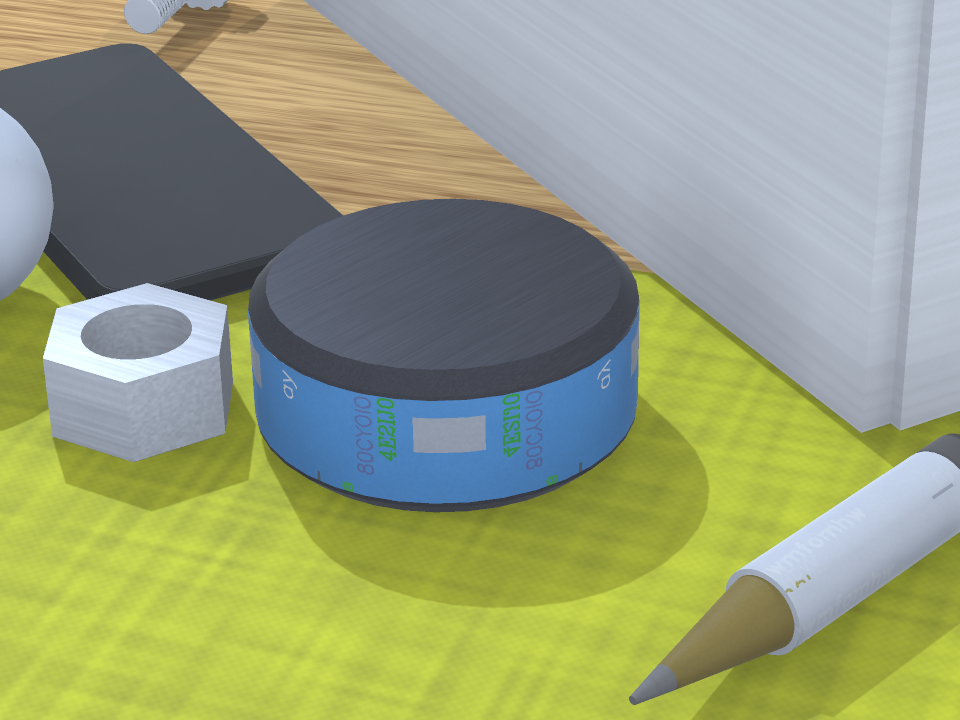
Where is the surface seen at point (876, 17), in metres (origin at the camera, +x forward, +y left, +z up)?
(0.507, -0.080, 0.069)

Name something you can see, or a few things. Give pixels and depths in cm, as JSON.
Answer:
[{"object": "phone", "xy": [153, 177], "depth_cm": 64.8}, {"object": "can", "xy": [445, 354], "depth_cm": 52.0}]

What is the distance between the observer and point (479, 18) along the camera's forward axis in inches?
26.22

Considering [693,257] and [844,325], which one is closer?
[844,325]

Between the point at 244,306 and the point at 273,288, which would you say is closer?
the point at 273,288

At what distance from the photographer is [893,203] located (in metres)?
0.526

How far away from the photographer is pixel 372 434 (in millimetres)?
521

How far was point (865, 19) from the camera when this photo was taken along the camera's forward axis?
20.10 inches

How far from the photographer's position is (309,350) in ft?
1.719

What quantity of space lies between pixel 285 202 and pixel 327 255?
0.080 metres

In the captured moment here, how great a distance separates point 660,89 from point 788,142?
5.2 centimetres

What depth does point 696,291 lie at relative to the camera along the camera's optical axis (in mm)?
601

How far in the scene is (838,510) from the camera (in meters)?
0.499

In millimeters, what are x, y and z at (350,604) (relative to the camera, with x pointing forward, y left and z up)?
(505, 26, -49)

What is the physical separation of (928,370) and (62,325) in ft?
0.627

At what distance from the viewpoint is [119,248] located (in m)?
0.615

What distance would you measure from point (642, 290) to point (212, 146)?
12.7cm
